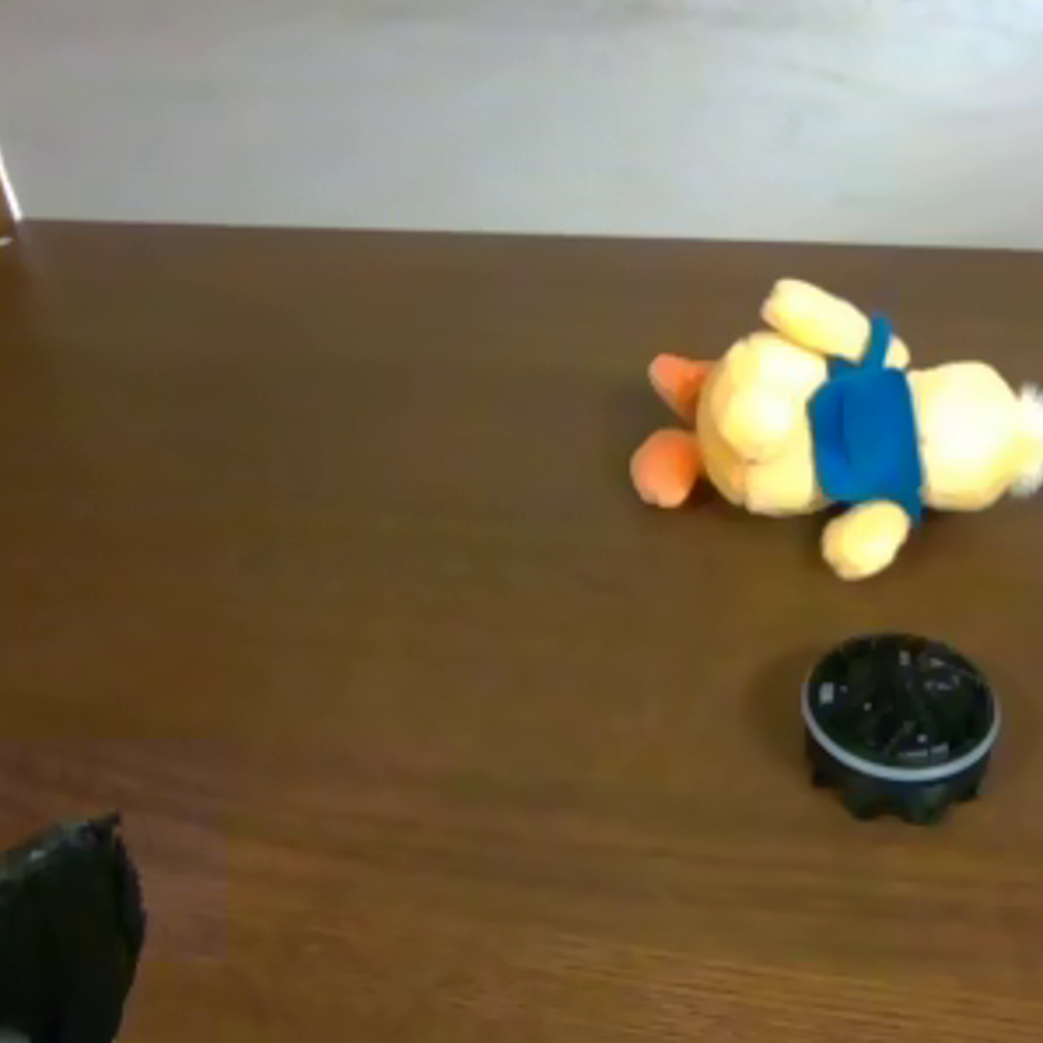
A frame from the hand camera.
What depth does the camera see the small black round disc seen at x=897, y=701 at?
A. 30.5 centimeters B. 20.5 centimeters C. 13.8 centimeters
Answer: A.
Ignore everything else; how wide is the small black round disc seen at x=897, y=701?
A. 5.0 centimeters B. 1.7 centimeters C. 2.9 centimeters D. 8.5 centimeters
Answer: A.
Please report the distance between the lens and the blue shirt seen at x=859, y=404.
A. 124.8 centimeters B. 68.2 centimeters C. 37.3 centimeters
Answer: C.
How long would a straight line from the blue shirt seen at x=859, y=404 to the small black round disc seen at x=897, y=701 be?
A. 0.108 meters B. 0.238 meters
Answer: A.
